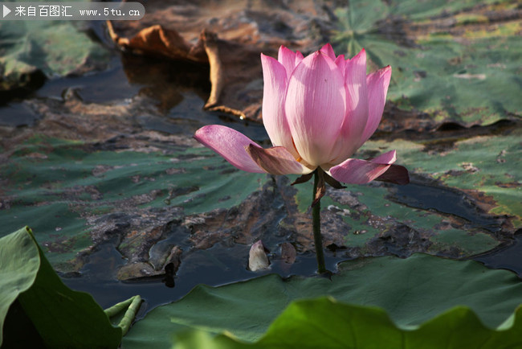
- Work out how far the green lotus stem @ column 317, row 226 is from the camera's viewpoint. (Unit: cm) Roughly is fine. Spell it out.
- Ninety-two centimetres
- Please tell me the depth of the small white object in water @ column 258, row 257 as seen from the camera. (Unit: cm) Roughly is fine. Spell it out.
- One hundred three centimetres
